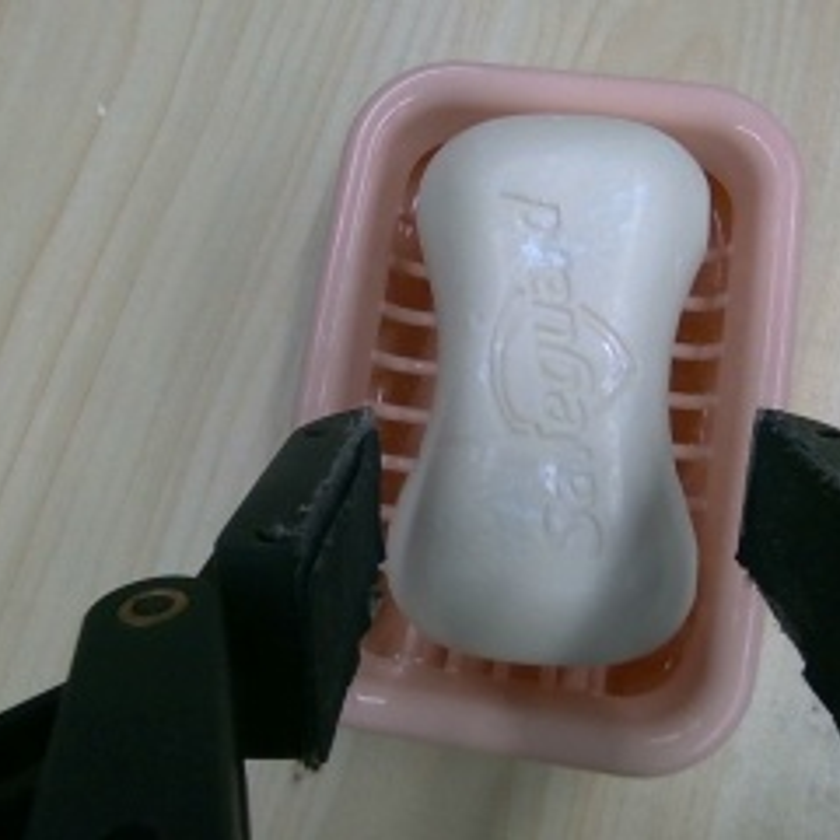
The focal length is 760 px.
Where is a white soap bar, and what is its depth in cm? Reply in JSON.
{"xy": [540, 533], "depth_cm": 11.5}
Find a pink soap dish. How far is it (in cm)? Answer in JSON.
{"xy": [635, 719], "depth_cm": 12.7}
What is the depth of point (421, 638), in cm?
13.8
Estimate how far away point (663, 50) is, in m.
0.17
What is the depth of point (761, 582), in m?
0.10
